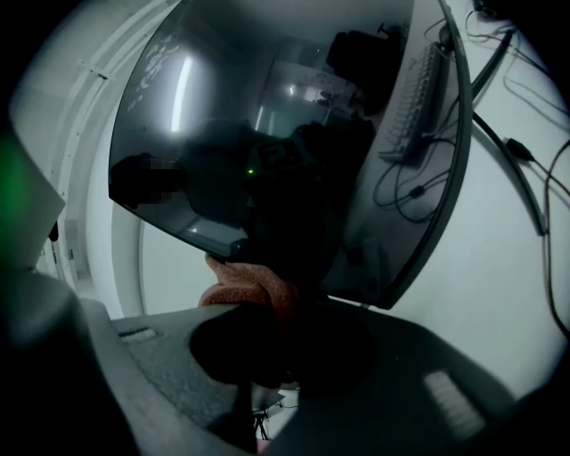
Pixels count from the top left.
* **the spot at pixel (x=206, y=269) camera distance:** 0.48 m
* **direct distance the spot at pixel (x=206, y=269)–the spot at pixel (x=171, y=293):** 0.31 m
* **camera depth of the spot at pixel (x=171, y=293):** 0.52 m
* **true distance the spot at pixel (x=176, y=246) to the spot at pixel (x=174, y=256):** 0.05 m
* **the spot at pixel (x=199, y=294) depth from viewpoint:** 0.49 m
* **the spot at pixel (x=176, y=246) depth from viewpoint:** 0.49 m
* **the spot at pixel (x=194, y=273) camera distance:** 0.49 m
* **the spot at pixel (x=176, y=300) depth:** 0.52 m
